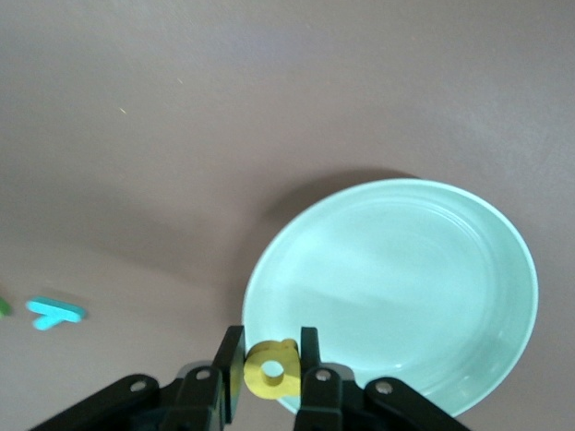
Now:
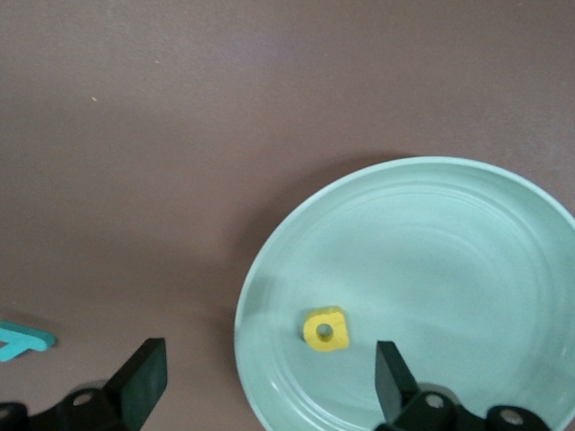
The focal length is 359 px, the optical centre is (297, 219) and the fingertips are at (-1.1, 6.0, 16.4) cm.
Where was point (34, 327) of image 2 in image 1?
[67, 302]
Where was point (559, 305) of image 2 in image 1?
[502, 295]
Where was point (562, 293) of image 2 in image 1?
[505, 286]
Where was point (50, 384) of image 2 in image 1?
[81, 348]
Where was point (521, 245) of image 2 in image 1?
[477, 248]
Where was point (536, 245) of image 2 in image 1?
[489, 249]
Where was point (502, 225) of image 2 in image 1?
[464, 231]
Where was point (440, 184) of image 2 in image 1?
[418, 197]
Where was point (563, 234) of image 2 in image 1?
[509, 242]
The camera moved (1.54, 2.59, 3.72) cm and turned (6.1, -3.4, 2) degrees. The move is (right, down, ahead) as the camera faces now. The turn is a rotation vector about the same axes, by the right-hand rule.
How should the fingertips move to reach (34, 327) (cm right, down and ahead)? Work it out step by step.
Same point in image 1: (67, 302)
Lens distortion: small
Corrected for the turn = (67, 302) rotated by (-6.1, 3.4, -2) degrees = (93, 347)
Disparity in x = 93 - 34 = 59 px
Pixels from centre = 93 - 297 = -204 px
Depth = (focal length * move right - pixels from centre * move ahead) / disparity = (359 * 1.54 - (-204) * 3.72) / 59 = (552.86 - (-758.88)) / 59 = 1311.74 / 59 = 22.2 cm
Right of the camera ~ -16.5 cm
Down from the camera ~ 6.8 cm
Offset = (right, down, depth) - fingertips = (-16.5, 6.8, 22.2) - (-1.1, 6.0, 16.4) = (-15.4, 0.8, 5.8) cm
If I closed now, would that point be between the fingertips? no
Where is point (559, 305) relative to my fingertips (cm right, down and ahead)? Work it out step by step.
Same point in image 1: (502, 295)
Lens distortion: small
Corrected for the turn = (502, 295) rotated by (-6.1, 3.4, -2) degrees = (541, 332)
Disparity in y = 332 - 305 = 27 px
Pixels from centre = 332 - 219 = 113 px
Depth = (focal length * move down - pixels from centre * move ahead) / disparity = (359 * 2.59 - 113 * 3.72) / 27 = (929.81 - 420.36) / 27 = 509.45 / 27 = 18.9 cm
Right of the camera ~ 14.0 cm
Down from the camera ~ 4.6 cm
Offset = (right, down, depth) - fingertips = (14.0, 4.6, 18.9) - (-1.1, 6.0, 16.4) = (15.1, -1.4, 2.5) cm
If I closed now, would that point be between the fingertips? no
